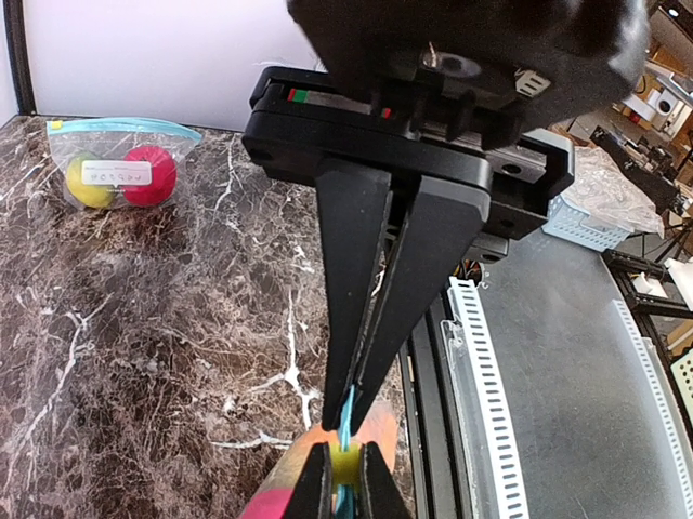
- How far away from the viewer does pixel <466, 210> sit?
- Approximately 9.0 centimetres
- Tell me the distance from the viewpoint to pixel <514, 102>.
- Approximately 4.2 centimetres
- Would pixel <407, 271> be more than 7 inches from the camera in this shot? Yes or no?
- No
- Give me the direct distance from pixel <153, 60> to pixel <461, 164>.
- Approximately 66.5 centimetres
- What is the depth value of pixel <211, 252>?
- Approximately 40.9 centimetres
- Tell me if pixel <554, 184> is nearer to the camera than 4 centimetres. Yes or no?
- No
